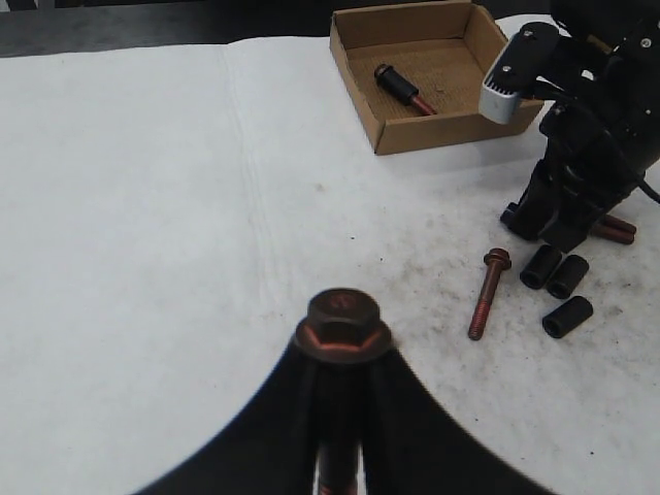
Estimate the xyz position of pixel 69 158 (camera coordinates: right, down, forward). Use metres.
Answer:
(-0.207, -0.053, 0.407)

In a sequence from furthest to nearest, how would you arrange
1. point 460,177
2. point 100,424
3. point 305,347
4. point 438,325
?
1. point 460,177
2. point 438,325
3. point 100,424
4. point 305,347

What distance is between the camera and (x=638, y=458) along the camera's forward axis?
0.327 m

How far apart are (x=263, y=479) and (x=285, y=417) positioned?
0.67 inches

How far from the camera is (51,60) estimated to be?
1.529ft

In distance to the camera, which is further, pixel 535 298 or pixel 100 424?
pixel 535 298

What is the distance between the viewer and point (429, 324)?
36.3cm

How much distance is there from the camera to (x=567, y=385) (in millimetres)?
350

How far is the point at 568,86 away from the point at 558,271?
0.144 m

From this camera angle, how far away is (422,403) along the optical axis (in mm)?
84

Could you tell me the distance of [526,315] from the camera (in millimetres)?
376

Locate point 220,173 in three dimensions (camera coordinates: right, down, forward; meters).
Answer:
(-0.090, -0.042, 0.416)

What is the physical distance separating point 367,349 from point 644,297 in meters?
0.377

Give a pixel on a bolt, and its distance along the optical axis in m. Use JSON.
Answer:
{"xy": [342, 322], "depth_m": 0.098}

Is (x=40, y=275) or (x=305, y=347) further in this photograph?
(x=40, y=275)

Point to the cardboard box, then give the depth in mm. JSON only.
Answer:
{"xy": [443, 134], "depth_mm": 447}

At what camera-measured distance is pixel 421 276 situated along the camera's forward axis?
1.258 ft

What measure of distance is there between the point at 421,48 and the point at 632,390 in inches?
14.48

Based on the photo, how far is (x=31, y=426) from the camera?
29.7cm
